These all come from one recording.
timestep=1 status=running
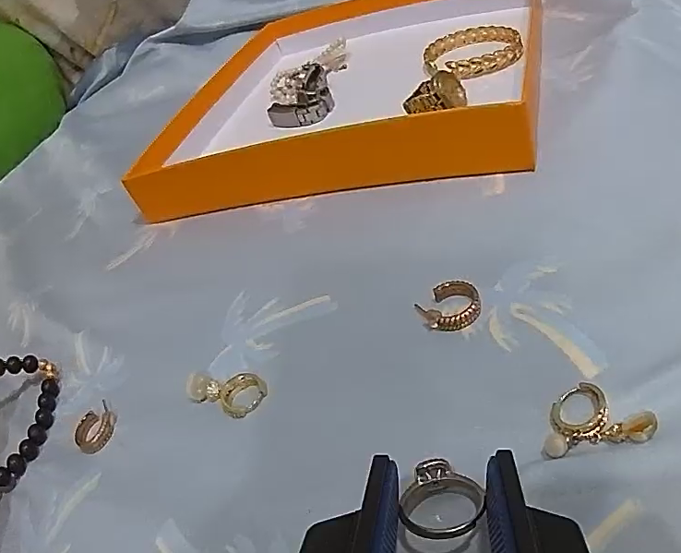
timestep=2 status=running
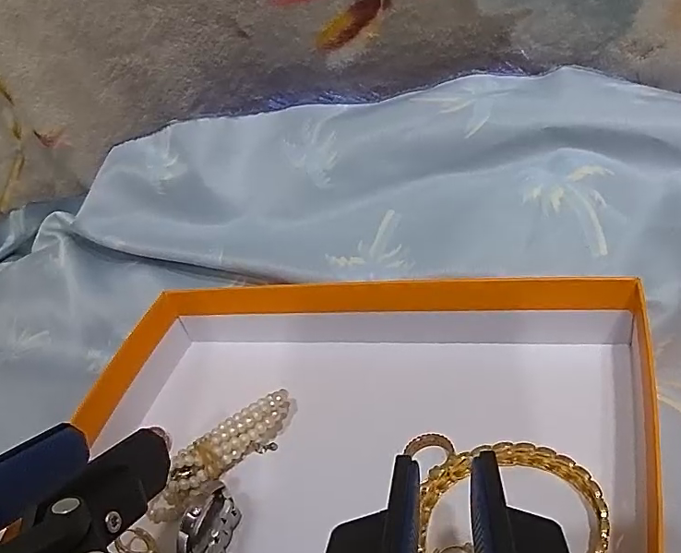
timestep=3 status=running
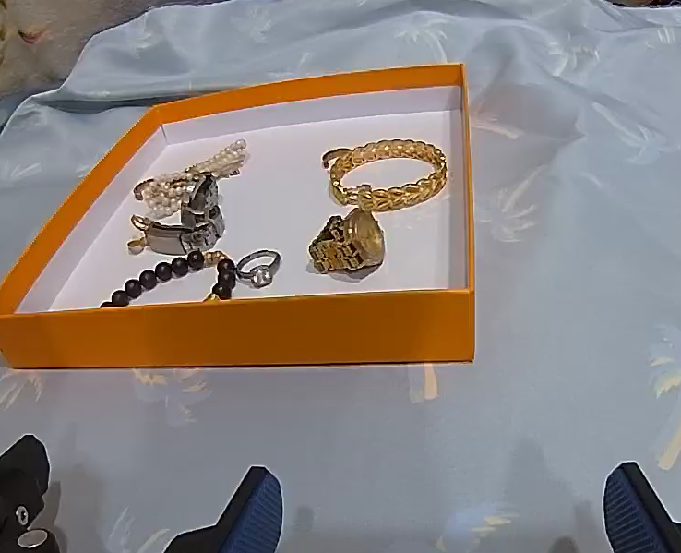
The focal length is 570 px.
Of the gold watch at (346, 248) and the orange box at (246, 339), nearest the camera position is the orange box.
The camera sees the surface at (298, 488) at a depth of 160 mm.
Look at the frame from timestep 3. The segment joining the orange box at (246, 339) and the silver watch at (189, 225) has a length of 105 mm.
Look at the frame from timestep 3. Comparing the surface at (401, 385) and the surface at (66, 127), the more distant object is the surface at (66, 127).
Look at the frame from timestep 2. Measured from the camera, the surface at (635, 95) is 232 mm away.
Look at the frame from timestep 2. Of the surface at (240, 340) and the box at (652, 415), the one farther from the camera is the surface at (240, 340).
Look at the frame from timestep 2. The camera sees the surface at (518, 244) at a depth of 227 mm.
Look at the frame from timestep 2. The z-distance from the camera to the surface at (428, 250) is 244 mm.
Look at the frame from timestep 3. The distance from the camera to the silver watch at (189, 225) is 277 mm.
